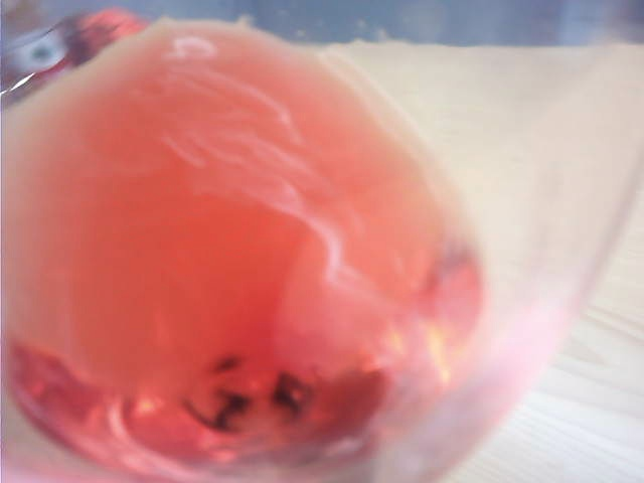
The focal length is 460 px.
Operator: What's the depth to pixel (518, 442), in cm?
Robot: That's 23.1 cm.
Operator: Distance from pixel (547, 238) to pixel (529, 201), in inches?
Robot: Around 1.8 in, point to point.
